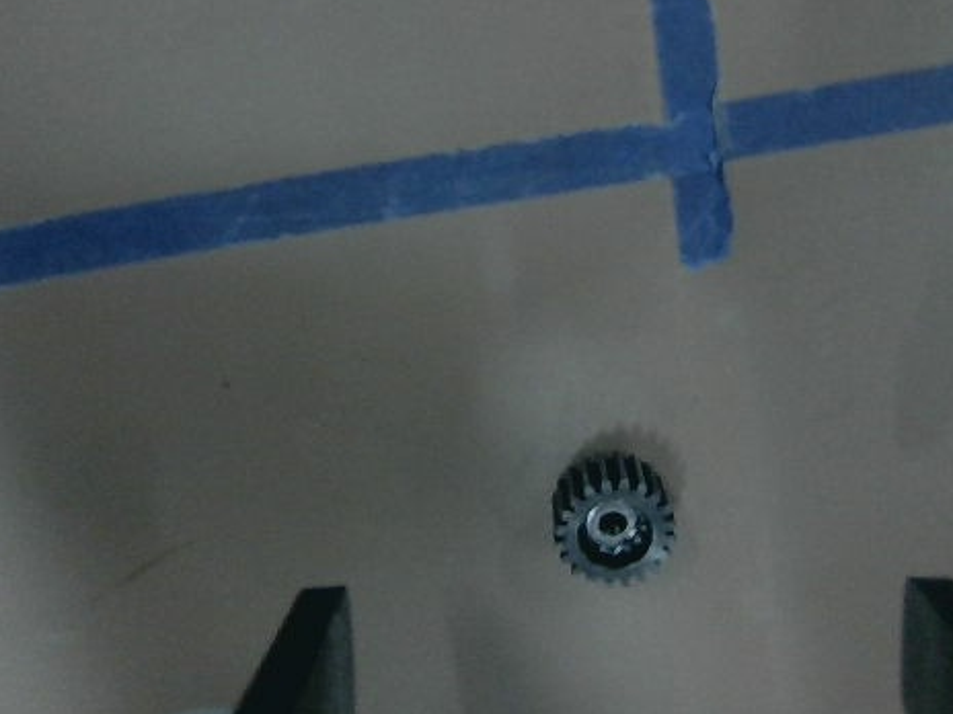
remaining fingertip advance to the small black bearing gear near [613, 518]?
about 1.6 cm

